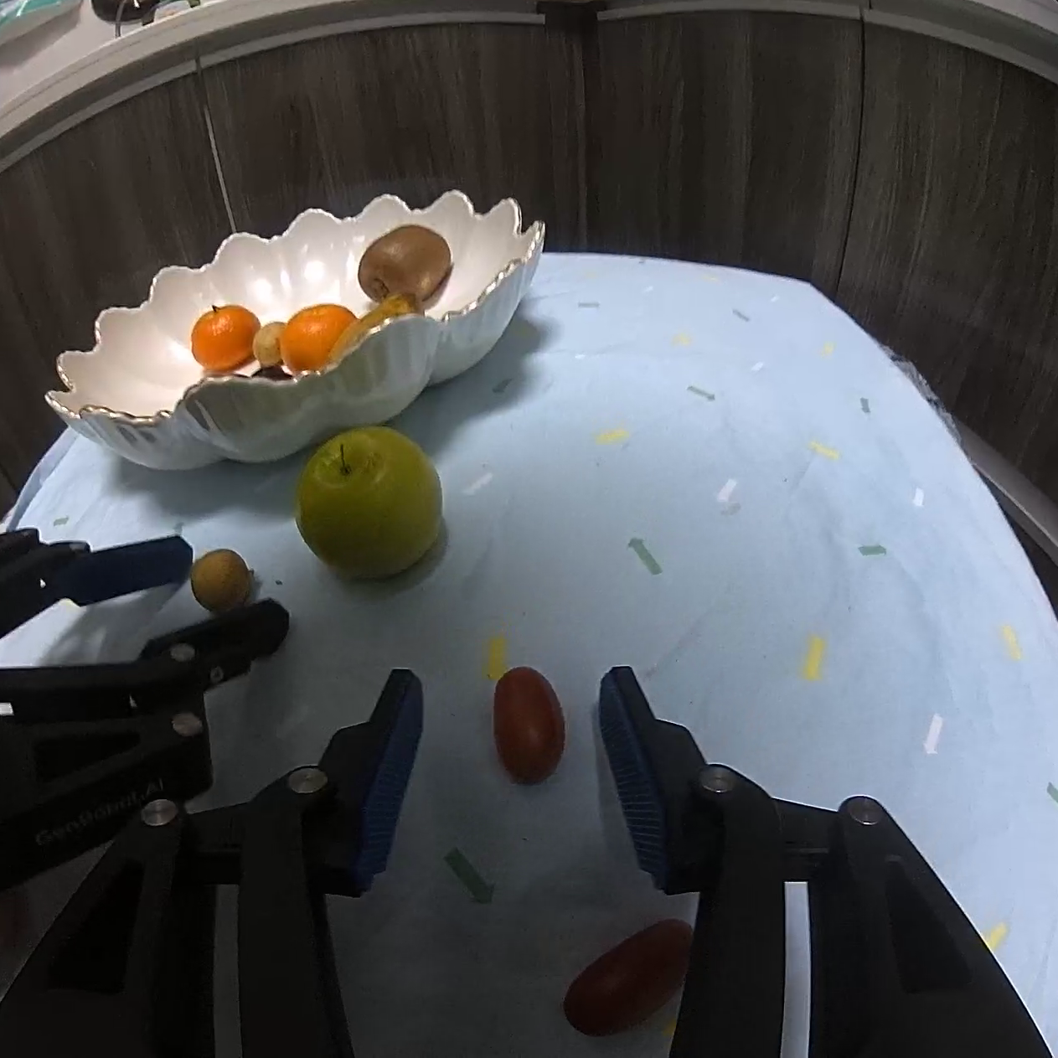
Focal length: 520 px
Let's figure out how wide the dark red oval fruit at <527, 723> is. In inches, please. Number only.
0.7
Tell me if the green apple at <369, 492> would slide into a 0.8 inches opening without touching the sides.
no
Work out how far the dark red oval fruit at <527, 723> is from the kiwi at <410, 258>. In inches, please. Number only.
10.8
